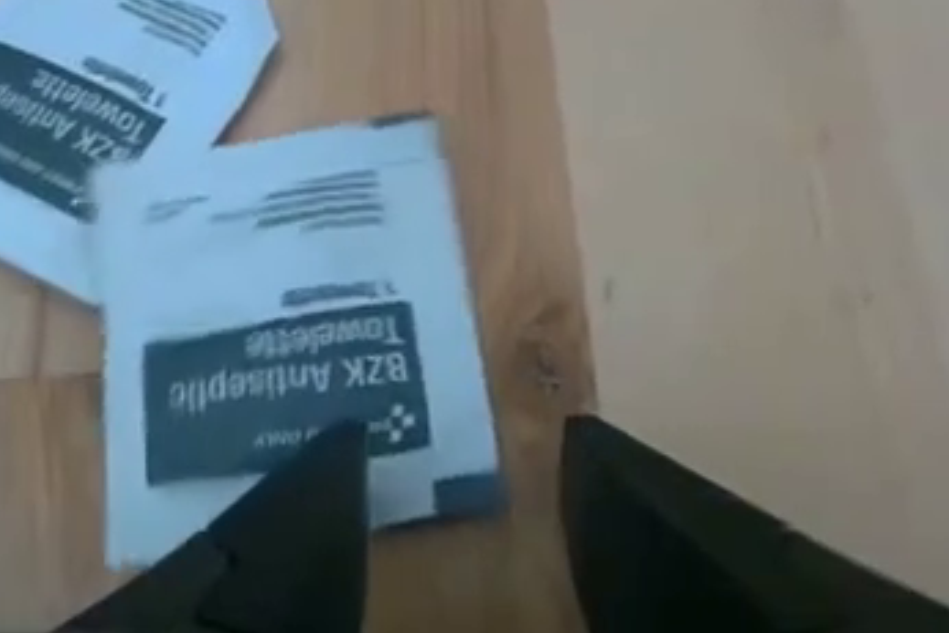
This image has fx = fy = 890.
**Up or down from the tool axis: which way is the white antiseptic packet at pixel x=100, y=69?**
Move the gripper up.

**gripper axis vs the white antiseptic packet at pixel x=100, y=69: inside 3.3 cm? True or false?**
False.

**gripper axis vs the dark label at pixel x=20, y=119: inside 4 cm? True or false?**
False.

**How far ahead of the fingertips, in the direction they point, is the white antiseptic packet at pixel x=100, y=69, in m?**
Estimated 0.044 m.

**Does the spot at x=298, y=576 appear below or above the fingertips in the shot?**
The spot at x=298, y=576 appears below the fingertips in the shot.

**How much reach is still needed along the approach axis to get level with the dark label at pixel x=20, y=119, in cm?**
3.9 cm ahead.

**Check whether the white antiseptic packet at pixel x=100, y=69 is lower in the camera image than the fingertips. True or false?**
False.

